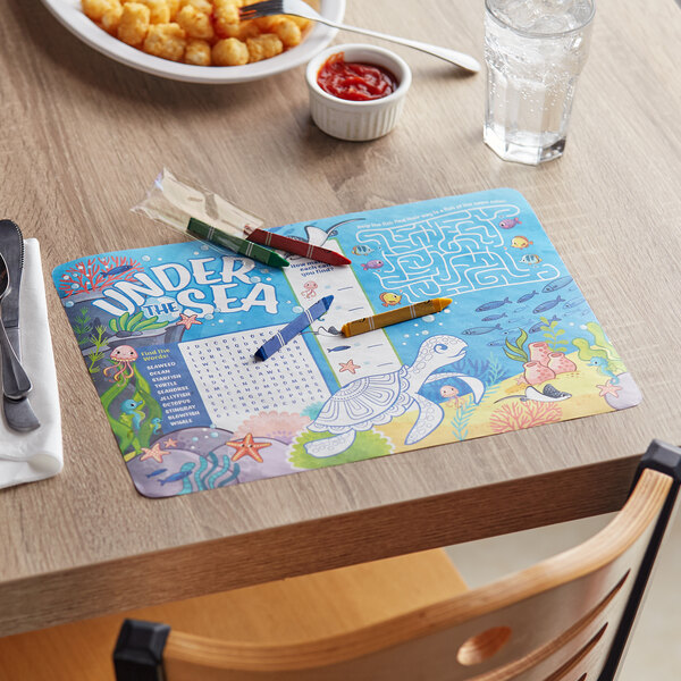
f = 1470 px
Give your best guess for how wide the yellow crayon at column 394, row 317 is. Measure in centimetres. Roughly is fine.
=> Close to 1 centimetre.
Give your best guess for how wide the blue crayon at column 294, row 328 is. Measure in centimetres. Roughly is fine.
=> Close to 1 centimetre.
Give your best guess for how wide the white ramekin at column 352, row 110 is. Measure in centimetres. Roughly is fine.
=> Close to 9 centimetres.
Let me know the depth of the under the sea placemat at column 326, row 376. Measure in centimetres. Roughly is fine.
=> The camera is 104 centimetres from the under the sea placemat at column 326, row 376.
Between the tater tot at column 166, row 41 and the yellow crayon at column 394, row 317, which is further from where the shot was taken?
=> The farther one is the tater tot.
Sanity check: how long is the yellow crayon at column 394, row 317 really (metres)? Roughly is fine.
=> I'd say 0.08 metres.
